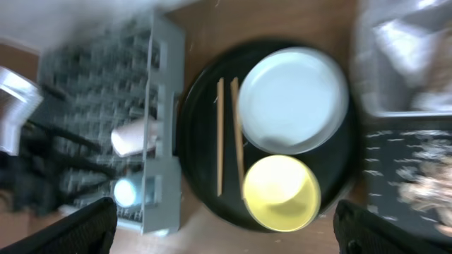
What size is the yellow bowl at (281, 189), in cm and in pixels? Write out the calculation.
Physical span ≈ 11.9 cm
Edge pixels: (281, 155), (281, 231)
Apparent span = 231 - 155 = 76 px
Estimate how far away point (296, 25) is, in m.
0.43
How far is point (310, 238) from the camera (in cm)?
38.2
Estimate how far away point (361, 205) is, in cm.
35.2
